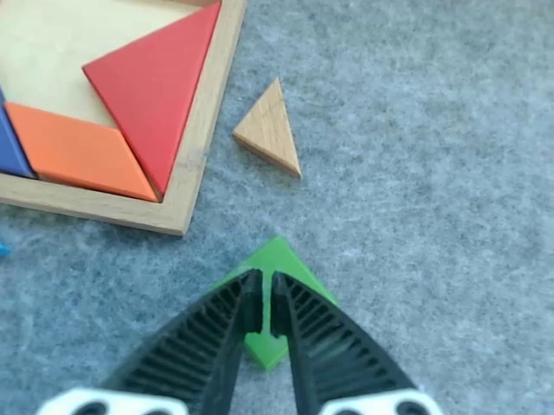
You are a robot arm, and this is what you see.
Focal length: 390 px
How do point x=91, y=317 and the grey felt at pixel x=415, y=173 compare, which is closer to the camera?
Answer: Point x=91, y=317.
does point x=104, y=293 sit closer to the lens than point x=486, y=108 does
(Y/N)
Answer: Y.
What's the as-the-crow-flies distance from point x=91, y=317 to the grey felt at pixel x=415, y=173?
Answer: Around 13.9 cm.
Distance from point x=151, y=399 to point x=357, y=344?
Answer: Around 4.6 cm.
From where the camera stands, is point x=505, y=185 or point x=357, y=344 closer?
Answer: Point x=357, y=344.
Find the distance between point x=151, y=399 and the camera.
Answer: Around 7.4 cm.
Is distance camera to point x=344, y=294 smaller than 40 cm? (Y/N)
Answer: Y.
Not the pixel distance, the real one: how far is point x=344, y=294 from point x=505, y=185?
Answer: Around 8.6 cm.
